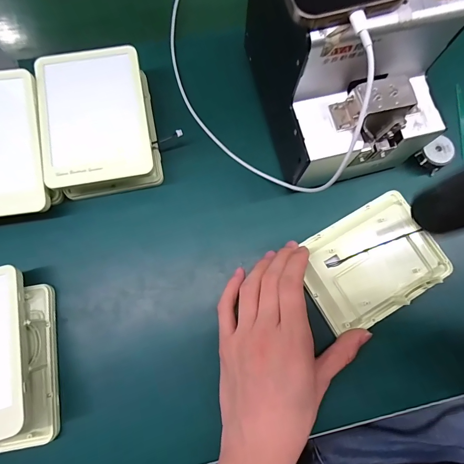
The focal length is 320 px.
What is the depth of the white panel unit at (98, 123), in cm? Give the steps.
Endpoints: (86, 51), (106, 194)
Actual size ~ 14.6 cm
Size in the image = sqrt((106 - 86)**2 + (194 - 51)**2) = 144 px
Depth = focal length * actual size / size in the image = 320 * 14.6 / 144 = 32.4 cm
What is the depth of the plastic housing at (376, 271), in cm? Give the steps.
Endpoints: (315, 303), (431, 235)
Actual size ~ 12.9 cm
Size in the image = sqrt((431 - 315)**2 + (303 - 235)**2) = 134 px
Depth = focal length * actual size / size in the image = 320 * 12.9 / 134 = 30.8 cm
